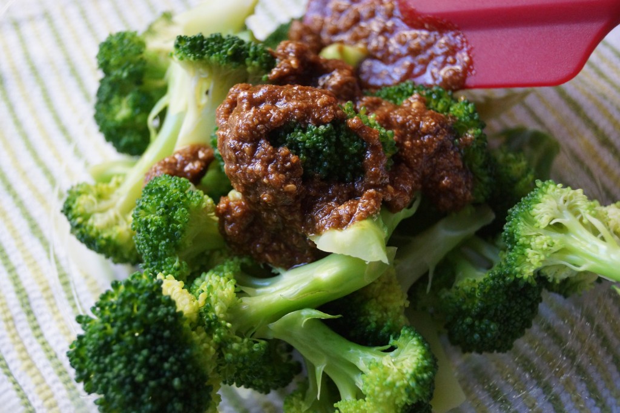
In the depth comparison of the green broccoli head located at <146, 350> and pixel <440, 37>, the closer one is the green broccoli head located at <146, 350>.
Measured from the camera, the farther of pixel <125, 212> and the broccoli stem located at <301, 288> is pixel <125, 212>.
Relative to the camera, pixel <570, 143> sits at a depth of 32 centimeters.
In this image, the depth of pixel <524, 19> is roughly 28 centimeters.
